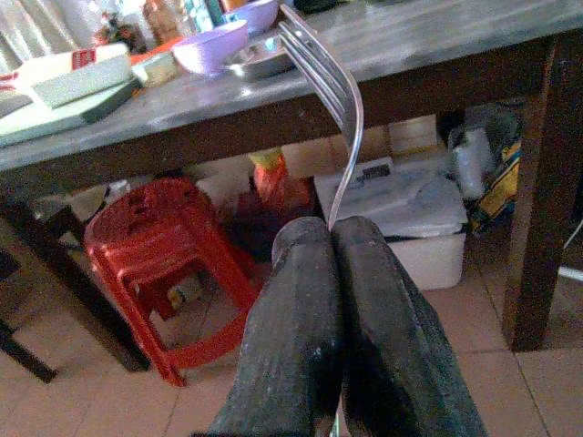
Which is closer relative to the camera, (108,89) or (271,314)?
(271,314)

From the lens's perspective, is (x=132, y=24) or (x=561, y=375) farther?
(x=132, y=24)

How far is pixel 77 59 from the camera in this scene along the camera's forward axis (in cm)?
73.9

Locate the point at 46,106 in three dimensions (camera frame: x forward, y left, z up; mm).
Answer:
(710, 475, 208)

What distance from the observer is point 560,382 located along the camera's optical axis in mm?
760

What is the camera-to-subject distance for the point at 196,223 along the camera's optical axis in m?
0.83

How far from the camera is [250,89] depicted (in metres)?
0.51

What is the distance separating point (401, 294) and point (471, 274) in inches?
42.26

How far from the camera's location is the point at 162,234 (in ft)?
2.60

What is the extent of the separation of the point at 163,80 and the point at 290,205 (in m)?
0.57

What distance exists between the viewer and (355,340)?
64mm

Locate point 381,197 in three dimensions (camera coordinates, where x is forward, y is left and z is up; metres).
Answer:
(0.972, -0.234, 0.044)

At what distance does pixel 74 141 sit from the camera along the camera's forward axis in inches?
21.79

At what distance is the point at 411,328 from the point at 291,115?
0.49 meters

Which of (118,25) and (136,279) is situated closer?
(136,279)

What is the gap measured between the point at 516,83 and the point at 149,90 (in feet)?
1.99

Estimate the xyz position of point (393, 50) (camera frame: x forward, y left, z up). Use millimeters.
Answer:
(468, -129, 208)

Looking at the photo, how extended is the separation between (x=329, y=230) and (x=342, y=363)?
1.59 inches

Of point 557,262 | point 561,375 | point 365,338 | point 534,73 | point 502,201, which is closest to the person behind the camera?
point 365,338

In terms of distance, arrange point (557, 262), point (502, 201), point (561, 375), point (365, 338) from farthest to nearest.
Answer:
point (502, 201)
point (561, 375)
point (557, 262)
point (365, 338)

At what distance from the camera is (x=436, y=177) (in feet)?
3.16

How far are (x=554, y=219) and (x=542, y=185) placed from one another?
7.7cm

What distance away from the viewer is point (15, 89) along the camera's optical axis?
71.6cm
